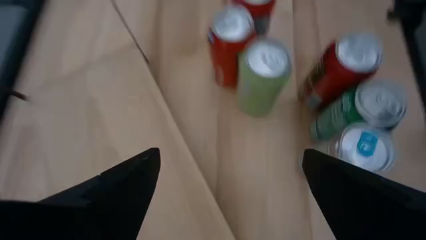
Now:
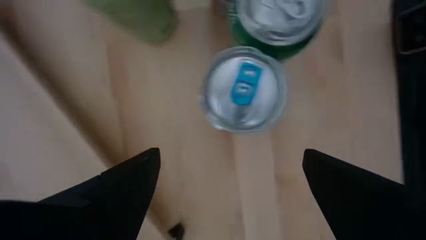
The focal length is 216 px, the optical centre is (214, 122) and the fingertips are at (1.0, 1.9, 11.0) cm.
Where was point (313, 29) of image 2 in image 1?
[398, 120]
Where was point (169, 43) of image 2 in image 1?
[264, 119]
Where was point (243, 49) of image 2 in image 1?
[362, 125]
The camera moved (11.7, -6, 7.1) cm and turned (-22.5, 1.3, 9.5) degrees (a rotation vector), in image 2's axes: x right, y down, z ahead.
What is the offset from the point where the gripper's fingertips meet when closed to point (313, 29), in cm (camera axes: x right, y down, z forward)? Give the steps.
Same point in image 1: (398, 120)
Lens distortion: small
With the camera's turn undone = (398, 120) rotated by (22.5, -1.3, -9.5) degrees = (400, -3)
Disparity in x = 400 - 313 = 87 px
Pixels from centre = 400 - 214 = 186 px
Depth = (focal length · move right - pixels from centre · move ahead) / disparity = (216 · 11.7 - 186 · 7.1) / 87 = (2527.2 - 1320.6) / 87 = 1206.6 / 87 = 13.9 cm
Right of the camera = (x - centre x) · depth / focal length = (313 - 214) · 13.9 / 216 = 6.4 cm
Down from the camera = (y - centre y) · depth / focal length = (29 - 122) · 13.9 / 216 = -6.0 cm
From the fingertips = (right, down, depth) - fingertips = (6.4, -6.0, 13.9) - (1.0, 1.9, 11.0) = (5.4, -7.9, 2.9) cm
Between the fingers? no
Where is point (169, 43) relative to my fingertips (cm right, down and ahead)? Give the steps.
Same point in image 1: (264, 119)
Lens distortion: small
With the camera's turn undone = (264, 119) rotated by (22.5, -1.3, -9.5) degrees = (255, 21)
Disparity in x = 255 - 169 = 86 px
Pixels from centre = 255 - 214 = 41 px
Depth = (focal length · move right - pixels from centre · move ahead) / disparity = (216 · 11.7 - 41 · 7.1) / 86 = (2527.2 - 291.1) / 86 = 2236.1 / 86 = 26.0 cm
Right of the camera = (x - centre x) · depth / focal length = (169 - 214) · 26.0 / 216 = -5.4 cm
Down from the camera = (y - centre y) · depth / focal length = (43 - 122) · 26.0 / 216 = -9.5 cm
From the fingertips = (right, down, depth) - fingertips = (-5.4, -9.5, 26.0) - (1.0, 1.9, 11.0) = (-6.4, -11.4, 15.0) cm
Between the fingers? no
